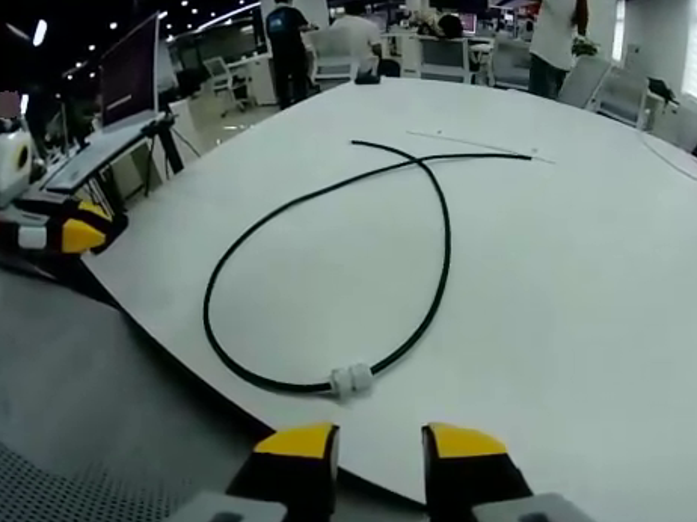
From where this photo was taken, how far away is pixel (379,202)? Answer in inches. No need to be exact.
17
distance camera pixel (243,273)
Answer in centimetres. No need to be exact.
36
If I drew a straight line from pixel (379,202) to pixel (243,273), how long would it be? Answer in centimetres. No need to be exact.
20
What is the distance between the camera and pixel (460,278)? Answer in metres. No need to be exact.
0.31
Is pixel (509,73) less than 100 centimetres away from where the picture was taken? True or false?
False.
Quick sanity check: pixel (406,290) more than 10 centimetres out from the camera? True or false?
True.
